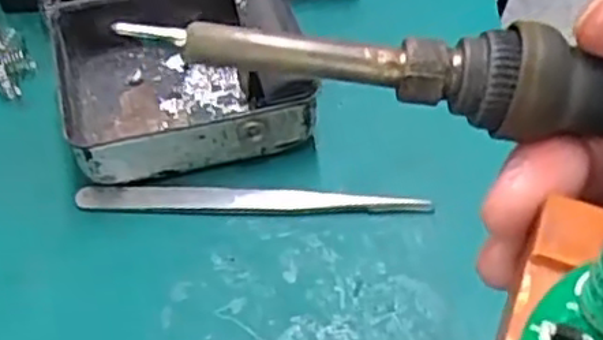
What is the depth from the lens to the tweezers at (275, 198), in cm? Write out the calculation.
Edge pixels: (74, 200), (428, 200)
Actual span across the view ≈ 12.9 cm
Span in the image = 428 - 74 = 354 px
Focal length ≈ 810 px
Depth = focal length · actual span / span in the image = 810 · 12.9 / 354 = 29.5 cm
